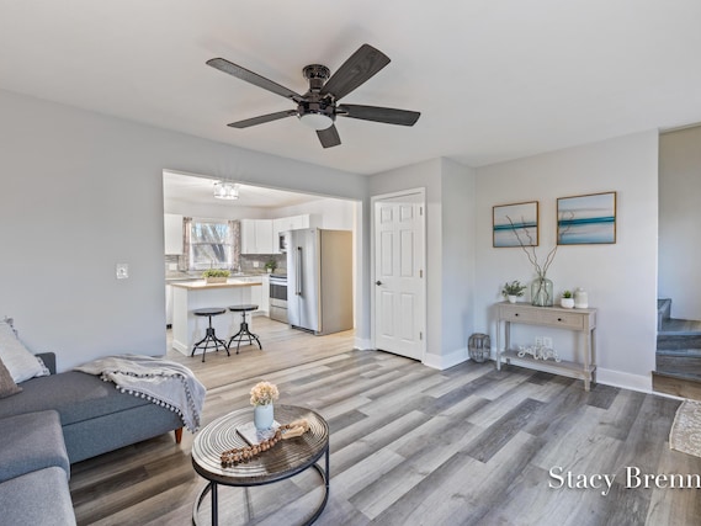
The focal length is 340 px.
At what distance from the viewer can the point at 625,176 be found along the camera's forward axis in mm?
3356

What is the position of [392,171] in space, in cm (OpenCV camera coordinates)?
(57, -124, 455)

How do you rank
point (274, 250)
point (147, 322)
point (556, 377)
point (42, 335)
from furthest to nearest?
point (274, 250)
point (556, 377)
point (147, 322)
point (42, 335)

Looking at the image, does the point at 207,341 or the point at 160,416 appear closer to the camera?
the point at 160,416

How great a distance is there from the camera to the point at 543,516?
68.5 inches

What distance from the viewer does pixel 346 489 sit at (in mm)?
1947

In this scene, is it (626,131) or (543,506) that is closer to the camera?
(543,506)

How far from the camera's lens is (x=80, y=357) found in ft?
8.85

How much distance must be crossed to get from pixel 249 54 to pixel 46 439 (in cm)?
224

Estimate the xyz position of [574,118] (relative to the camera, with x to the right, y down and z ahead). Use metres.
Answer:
(1.95, -1.26, 2.93)

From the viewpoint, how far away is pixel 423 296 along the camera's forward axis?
13.8 feet

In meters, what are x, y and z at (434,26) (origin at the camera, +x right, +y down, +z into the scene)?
(0.43, -1.21, 1.72)

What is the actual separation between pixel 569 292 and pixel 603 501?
2.30 metres

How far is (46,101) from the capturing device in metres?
2.54

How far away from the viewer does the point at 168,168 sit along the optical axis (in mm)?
3123

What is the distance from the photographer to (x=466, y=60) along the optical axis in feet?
6.65

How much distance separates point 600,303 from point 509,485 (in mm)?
2463

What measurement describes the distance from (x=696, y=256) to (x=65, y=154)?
21.1ft

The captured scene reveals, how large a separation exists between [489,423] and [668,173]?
3882 mm

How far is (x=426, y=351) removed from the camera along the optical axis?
417 centimetres

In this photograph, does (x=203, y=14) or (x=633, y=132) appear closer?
(x=203, y=14)

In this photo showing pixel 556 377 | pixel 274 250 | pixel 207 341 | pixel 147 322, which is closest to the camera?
pixel 147 322

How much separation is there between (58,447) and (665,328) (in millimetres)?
5278
